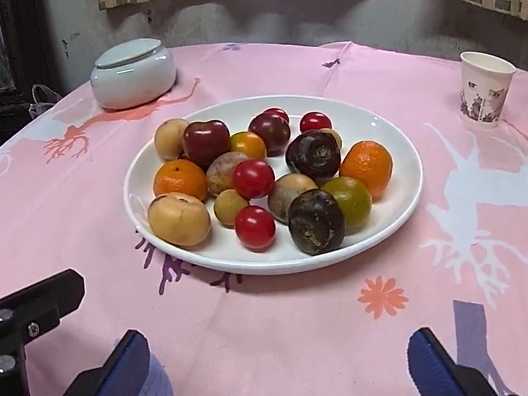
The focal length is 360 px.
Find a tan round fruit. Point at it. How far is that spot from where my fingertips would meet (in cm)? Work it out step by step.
Where the fingertips would meet: at (283, 335), depth ≈ 12.9 cm
Tan round fruit: at (177, 218), depth ≈ 23.1 cm
Ahead = object depth - fingertip depth = 23.1 - 12.9 = 10.2 cm
Right of the fingertips ≈ -7.0 cm
Down from the fingertips ≈ -4.9 cm
Straight-line distance = √(ahead² + right² + down²) = √(10.2² + (-7.0)² + (-4.9)²) = 13.3 cm
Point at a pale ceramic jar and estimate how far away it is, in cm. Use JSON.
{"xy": [133, 72], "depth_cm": 44.0}
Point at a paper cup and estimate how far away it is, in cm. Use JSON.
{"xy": [485, 75], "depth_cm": 32.5}
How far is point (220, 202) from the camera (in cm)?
26.5
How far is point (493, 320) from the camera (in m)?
0.205
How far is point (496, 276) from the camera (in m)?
0.229
